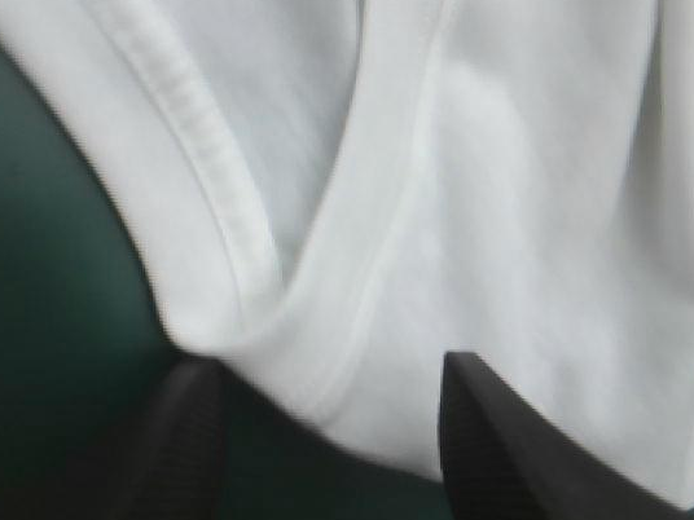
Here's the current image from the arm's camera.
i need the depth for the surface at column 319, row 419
5.2 in
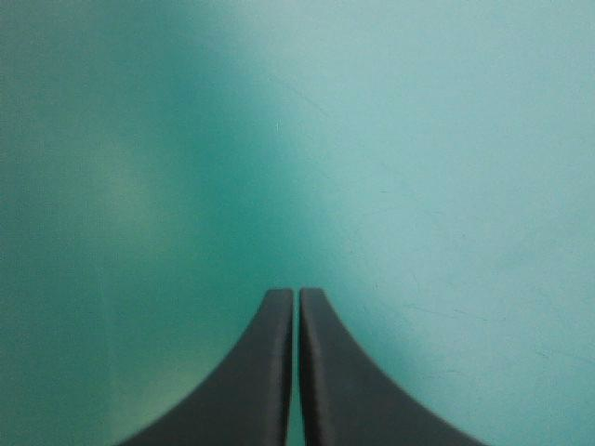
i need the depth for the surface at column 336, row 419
2.5 in
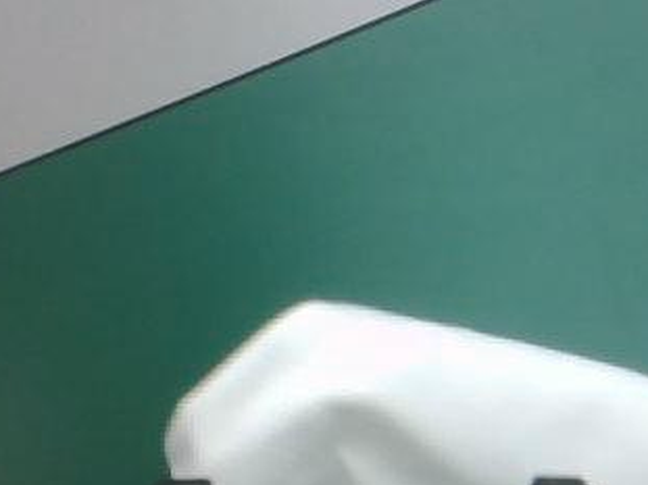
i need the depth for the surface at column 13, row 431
12.4 in
